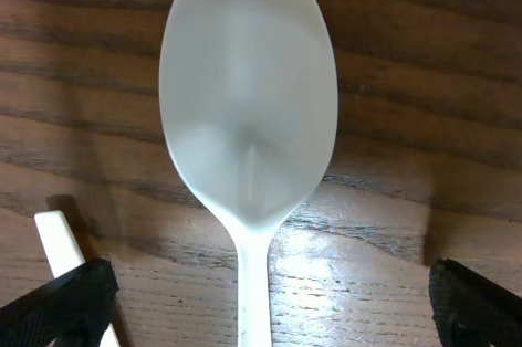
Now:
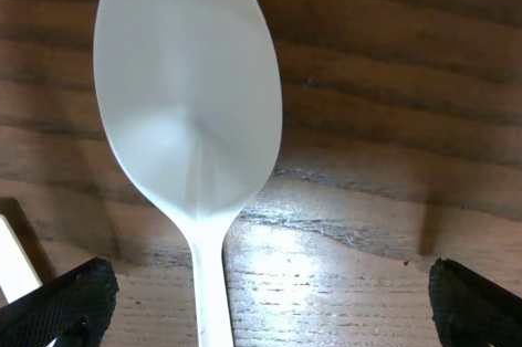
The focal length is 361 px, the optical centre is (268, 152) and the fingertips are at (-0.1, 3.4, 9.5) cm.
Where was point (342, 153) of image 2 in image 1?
[390, 161]
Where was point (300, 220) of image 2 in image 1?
[344, 226]
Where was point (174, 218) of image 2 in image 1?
[224, 220]
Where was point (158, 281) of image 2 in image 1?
[201, 280]
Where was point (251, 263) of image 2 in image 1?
[292, 267]
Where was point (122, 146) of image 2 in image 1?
[179, 148]
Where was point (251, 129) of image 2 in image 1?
[304, 136]
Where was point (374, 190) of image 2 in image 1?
[420, 199]
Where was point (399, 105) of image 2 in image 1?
[448, 114]
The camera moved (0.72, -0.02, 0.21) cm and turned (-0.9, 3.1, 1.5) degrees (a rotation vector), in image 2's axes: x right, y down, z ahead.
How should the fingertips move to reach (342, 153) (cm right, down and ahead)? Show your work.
In image 1: (390, 161)
Lens distortion: small
With the camera's turn undone = (390, 161) rotated by (0.9, -3.1, -1.5) degrees = (369, 152)
Parallax in x = 369 − 342 = 27 px
Pixels from centre = 369 − 268 = 101 px
Depth = (focal length × move right − pixels from centre × move ahead) ÷ parallax = (361 × 0.72 − 101 × 0.21) ÷ 27 = (259.92 − 21.21) ÷ 27 = 238.71 ÷ 27 = 8.8 cm
Right of the camera = (x − centre x) × depth ÷ focal length = (342 − 268) × 8.8 ÷ 361 = 1.8 cm
Down from the camera = (y − centre y) × depth ÷ focal length = (153 − 152) × 8.8 ÷ 361 = 0.0 cm
From the fingertips = (right, down, depth) − fingertips = (1.8, 0.0, 8.8) − (-0.1, 3.4, 9.5) = (1.9, -3.4, -0.7) cm
If I closed now, would that point be between the fingertips? no
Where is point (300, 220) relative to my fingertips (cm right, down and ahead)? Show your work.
In image 1: (344, 226)
Lens distortion: small
With the camera's turn undone = (344, 226) rotated by (0.9, -3.1, -1.5) degrees = (325, 218)
Parallax in x = 325 − 300 = 25 px
Pixels from centre = 325 − 268 = 57 px
Depth = (focal length × move right − pixels from centre × move ahead) ÷ parallax = (361 × 0.72 − 57 × 0.21) ÷ 25 = (259.92 − 11.97) ÷ 25 = 247.95 ÷ 25 = 9.9 cm
Right of the camera = (x − centre x) × depth ÷ focal length = (300 − 268) × 9.9 ÷ 361 = 0.9 cm
Down from the camera = (y − centre y) × depth ÷ focal length = (220 − 152) × 9.9 ÷ 361 = 1.9 cm
From the fingertips = (right, down, depth) − fingertips = (0.9, 1.9, 9.9) − (-0.1, 3.4, 9.5) = (1.0, -1.5, 0.4) cm
If I closed now, would that point be between the fingertips? maybe
